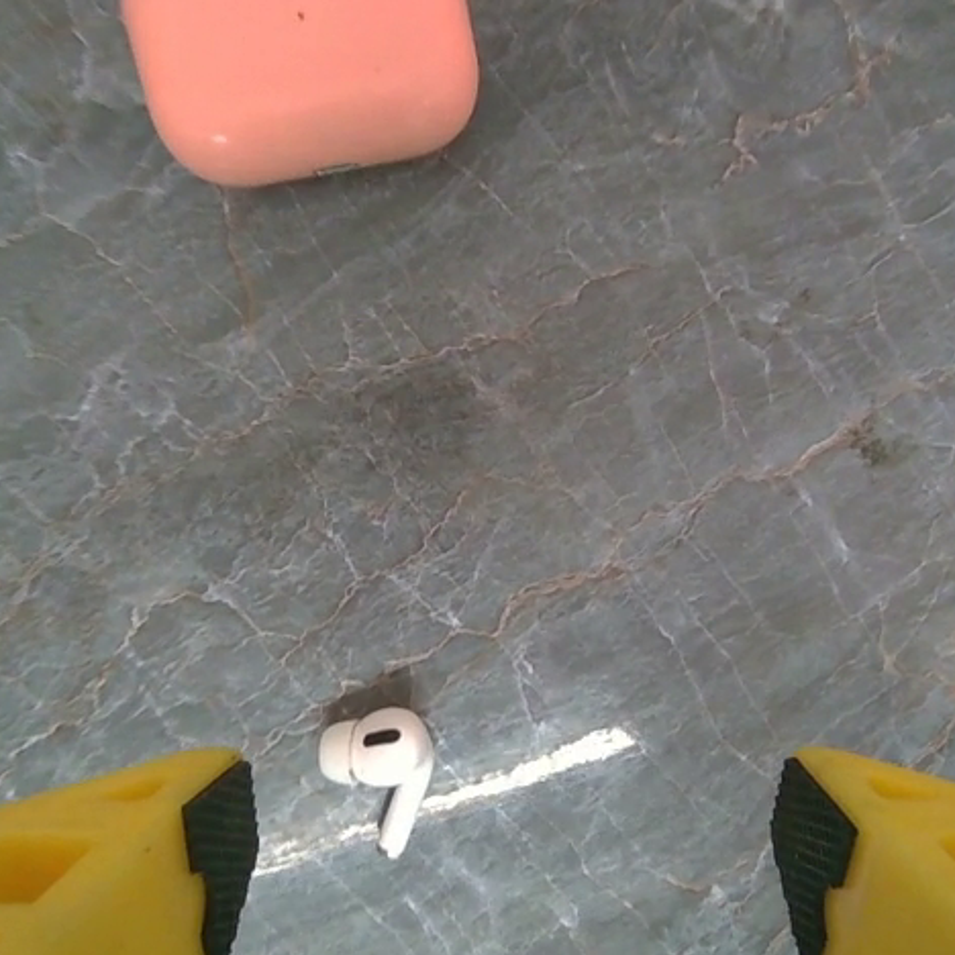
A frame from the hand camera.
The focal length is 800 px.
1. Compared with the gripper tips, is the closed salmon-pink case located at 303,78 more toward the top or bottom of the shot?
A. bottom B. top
B
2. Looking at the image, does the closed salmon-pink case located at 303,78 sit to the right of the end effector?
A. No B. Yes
A
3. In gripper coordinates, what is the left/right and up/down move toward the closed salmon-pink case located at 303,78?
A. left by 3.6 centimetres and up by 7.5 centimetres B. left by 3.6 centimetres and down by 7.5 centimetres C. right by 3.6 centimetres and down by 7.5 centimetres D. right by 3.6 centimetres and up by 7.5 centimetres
A
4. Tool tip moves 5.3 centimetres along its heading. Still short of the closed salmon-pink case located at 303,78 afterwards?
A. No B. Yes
B
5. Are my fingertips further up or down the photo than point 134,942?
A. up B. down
A
